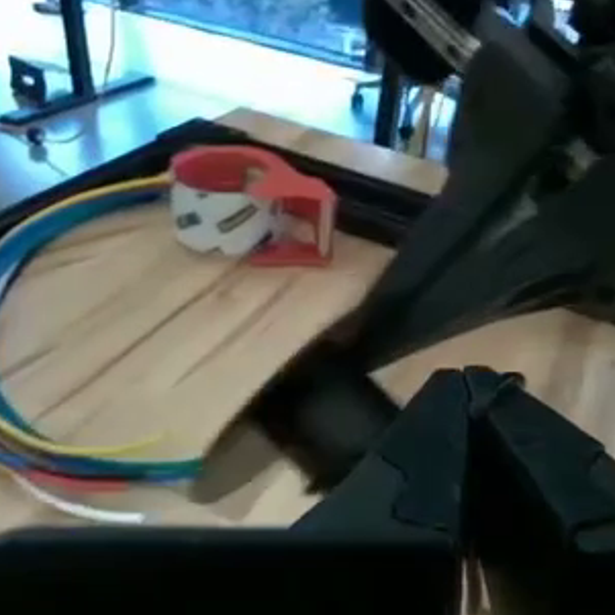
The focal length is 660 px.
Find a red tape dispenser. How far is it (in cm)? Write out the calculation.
Position in the image: (252, 209)
Endpoints: (172, 205), (336, 205)
Size in pixels = 336 − 172 = 164 px
Real size ≈ 12.4 cm
Distance from the camera = focal length × real size ÷ size in pixels = 660 × 12.4 ÷ 164 = 49.9 cm
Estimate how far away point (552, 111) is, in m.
0.158
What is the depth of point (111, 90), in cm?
300.1
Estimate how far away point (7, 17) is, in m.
3.590
